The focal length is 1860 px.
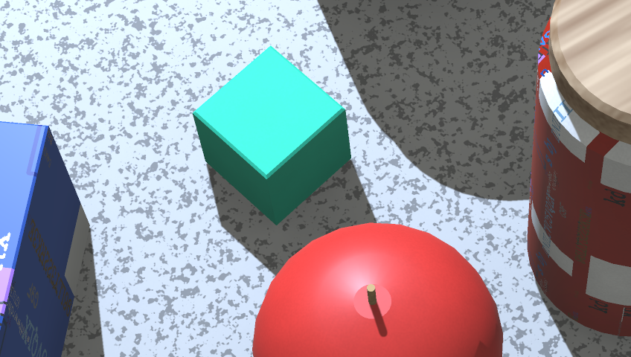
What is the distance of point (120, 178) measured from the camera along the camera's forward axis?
0.68 meters

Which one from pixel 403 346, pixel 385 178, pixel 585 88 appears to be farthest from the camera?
pixel 385 178

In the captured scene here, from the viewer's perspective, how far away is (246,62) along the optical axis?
700 mm

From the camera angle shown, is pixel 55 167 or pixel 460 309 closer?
pixel 460 309

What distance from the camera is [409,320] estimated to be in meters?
0.57

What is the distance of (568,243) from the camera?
589mm

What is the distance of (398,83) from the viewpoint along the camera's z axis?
0.69m

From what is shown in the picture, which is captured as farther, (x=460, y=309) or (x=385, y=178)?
(x=385, y=178)

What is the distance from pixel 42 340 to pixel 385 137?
14.7 cm

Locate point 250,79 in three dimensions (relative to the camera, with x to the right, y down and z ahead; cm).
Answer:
(-2.3, -3.5, 65.2)

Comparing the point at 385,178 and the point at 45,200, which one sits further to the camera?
the point at 385,178

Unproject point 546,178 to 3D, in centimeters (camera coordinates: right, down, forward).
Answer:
(7.1, 0.0, 57.2)

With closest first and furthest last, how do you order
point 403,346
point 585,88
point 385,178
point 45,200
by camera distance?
point 585,88, point 403,346, point 45,200, point 385,178

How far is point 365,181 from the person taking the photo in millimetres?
673

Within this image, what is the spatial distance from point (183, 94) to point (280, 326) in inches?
5.70

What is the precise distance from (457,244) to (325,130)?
6.3 cm

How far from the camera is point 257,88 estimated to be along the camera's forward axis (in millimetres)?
650

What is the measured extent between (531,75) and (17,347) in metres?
0.22

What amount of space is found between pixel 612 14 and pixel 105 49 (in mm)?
245

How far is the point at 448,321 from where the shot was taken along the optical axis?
0.57 metres

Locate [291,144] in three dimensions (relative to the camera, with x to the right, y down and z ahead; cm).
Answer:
(-0.8, -1.2, 63.9)

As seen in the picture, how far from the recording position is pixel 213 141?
2.144 feet
